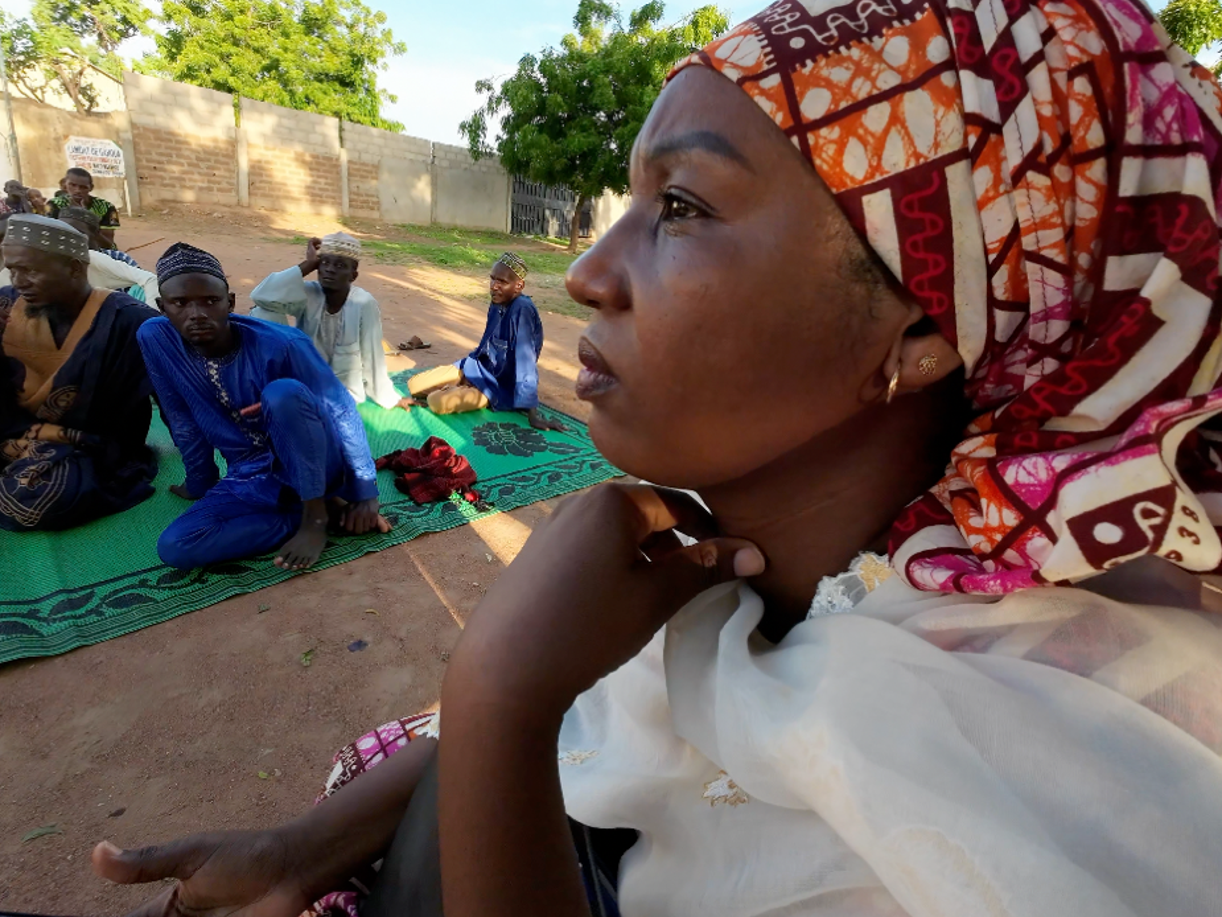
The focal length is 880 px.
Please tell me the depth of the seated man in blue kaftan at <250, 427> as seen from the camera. 2.26 m.
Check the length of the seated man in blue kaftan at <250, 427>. 0.86 m.
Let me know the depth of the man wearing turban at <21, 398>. 2.36 m.
